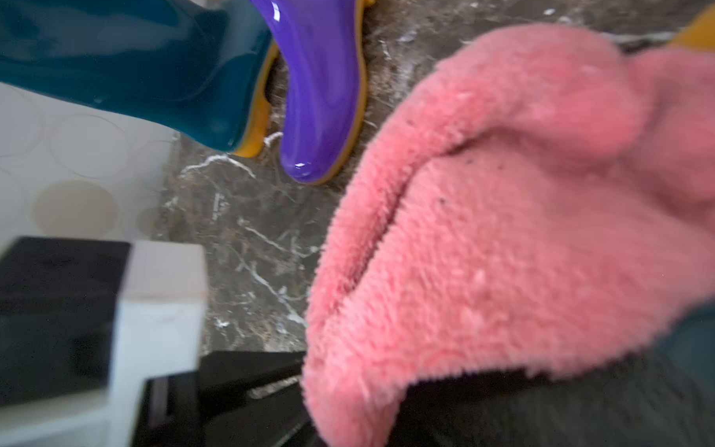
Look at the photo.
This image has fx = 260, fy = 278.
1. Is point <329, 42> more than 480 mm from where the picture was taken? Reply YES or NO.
NO
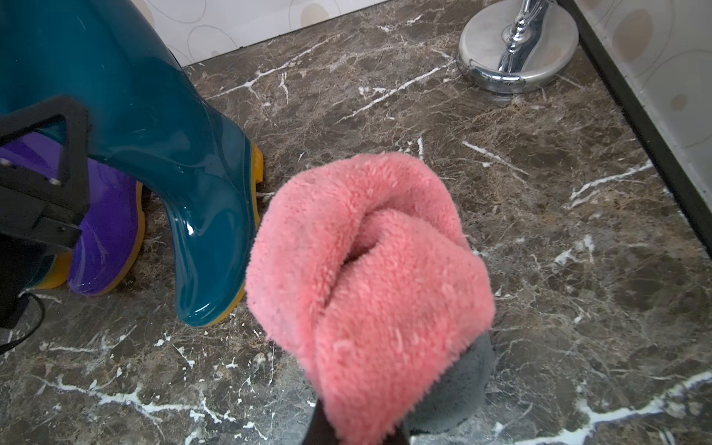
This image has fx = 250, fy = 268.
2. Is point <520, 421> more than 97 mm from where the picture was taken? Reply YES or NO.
YES
